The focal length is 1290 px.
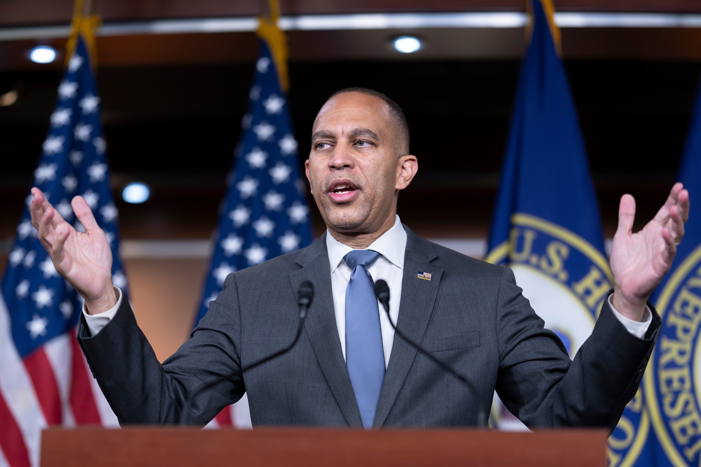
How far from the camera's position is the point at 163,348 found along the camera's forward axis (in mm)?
9468

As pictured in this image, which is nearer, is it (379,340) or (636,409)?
(379,340)

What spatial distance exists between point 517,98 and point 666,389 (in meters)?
1.65

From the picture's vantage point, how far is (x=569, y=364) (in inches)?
118

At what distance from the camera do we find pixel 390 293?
3283 mm

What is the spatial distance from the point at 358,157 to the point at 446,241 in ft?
19.6

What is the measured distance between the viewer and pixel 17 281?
6.50m

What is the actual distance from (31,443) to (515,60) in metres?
3.90

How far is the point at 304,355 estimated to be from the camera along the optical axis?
10.2 feet

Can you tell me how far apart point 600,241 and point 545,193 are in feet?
1.18

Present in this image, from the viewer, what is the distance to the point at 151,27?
7.21 metres

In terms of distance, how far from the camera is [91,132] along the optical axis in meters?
6.96

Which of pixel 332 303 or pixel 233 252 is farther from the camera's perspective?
pixel 233 252

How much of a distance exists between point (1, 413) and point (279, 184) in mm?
1821

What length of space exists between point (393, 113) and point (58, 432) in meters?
2.13

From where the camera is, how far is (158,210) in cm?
1008

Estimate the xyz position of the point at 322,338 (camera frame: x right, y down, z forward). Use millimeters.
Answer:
(-69, 256, 3137)

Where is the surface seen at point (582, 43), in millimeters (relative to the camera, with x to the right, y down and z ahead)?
(1297, -1061, 7212)

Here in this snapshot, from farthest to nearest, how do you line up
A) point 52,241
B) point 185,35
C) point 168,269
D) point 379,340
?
1. point 168,269
2. point 185,35
3. point 379,340
4. point 52,241

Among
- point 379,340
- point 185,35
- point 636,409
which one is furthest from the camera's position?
point 185,35

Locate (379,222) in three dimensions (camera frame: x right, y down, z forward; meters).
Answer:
(0.08, -0.03, 3.66)

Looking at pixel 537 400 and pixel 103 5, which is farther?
pixel 103 5

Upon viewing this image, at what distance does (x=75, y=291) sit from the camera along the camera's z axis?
654cm
